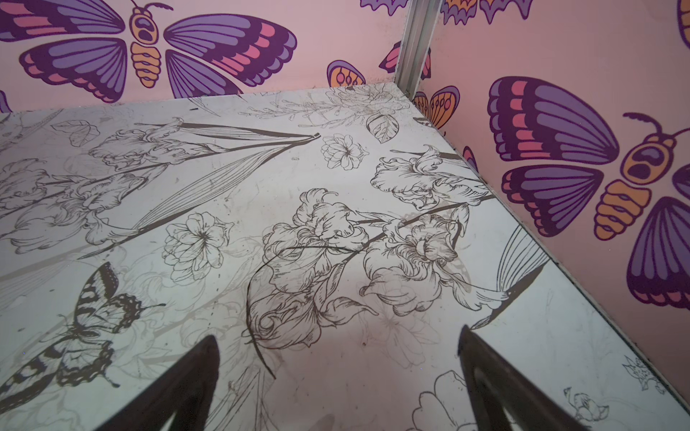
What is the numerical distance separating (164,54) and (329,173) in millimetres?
294

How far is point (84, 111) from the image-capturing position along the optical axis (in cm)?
30.2

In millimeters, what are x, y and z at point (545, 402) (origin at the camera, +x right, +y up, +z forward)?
(51, -44, 64)

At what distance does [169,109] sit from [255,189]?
0.197 meters

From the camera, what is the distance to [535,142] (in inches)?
10.86

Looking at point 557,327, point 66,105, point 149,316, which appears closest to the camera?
point 149,316

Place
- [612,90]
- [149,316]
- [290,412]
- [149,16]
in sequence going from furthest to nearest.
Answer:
[149,16], [612,90], [149,316], [290,412]

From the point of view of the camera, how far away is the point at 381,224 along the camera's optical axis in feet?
0.759

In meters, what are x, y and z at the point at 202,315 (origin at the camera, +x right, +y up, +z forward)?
(-0.100, -0.065, 0.169)

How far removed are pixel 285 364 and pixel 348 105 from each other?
321mm

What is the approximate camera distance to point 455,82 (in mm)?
367

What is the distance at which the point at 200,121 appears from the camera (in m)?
0.307

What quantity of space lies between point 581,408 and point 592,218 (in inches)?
6.48

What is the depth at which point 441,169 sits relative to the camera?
28.7 centimetres

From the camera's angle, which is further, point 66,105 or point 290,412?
point 66,105

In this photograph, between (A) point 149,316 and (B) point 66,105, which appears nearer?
(A) point 149,316

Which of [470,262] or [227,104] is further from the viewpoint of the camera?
[227,104]

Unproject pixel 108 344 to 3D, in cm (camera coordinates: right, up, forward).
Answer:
(-15.2, -7.8, 15.4)

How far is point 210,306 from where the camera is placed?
6.82 inches

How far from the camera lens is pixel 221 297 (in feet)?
0.582

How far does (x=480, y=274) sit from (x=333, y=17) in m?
0.384

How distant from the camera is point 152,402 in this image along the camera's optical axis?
0.209ft

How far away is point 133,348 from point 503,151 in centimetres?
40.5
